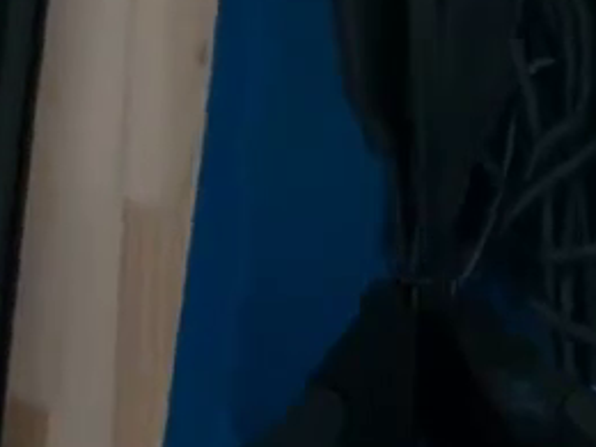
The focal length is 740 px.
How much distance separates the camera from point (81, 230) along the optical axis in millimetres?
299

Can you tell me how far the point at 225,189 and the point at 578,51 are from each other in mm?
145

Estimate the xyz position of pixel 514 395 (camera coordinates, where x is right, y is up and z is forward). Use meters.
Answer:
(0.021, -0.017, 0.072)

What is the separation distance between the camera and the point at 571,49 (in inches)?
10.49

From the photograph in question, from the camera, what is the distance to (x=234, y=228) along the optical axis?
296mm

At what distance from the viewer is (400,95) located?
108 mm

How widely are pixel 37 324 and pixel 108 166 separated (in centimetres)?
6.6

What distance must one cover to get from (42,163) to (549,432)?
0.272 metres

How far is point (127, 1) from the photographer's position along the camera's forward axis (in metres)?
0.311

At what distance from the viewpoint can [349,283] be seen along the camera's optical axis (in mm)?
291

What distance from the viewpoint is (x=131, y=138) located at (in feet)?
0.994

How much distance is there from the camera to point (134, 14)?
0.310m

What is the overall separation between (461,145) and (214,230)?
0.653ft

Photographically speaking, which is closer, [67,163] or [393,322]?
[393,322]

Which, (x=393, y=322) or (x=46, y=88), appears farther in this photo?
(x=46, y=88)

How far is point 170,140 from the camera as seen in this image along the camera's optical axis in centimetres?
30.2

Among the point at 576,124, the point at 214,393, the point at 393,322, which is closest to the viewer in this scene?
the point at 393,322

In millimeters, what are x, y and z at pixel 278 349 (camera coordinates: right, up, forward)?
(-7, -48, 289)

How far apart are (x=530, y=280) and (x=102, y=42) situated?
19.5cm

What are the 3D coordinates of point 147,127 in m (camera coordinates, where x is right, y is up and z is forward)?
(-0.059, 0.039, 0.304)

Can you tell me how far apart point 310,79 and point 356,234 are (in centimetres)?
6.7

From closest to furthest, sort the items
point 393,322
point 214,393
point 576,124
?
1. point 393,322
2. point 576,124
3. point 214,393
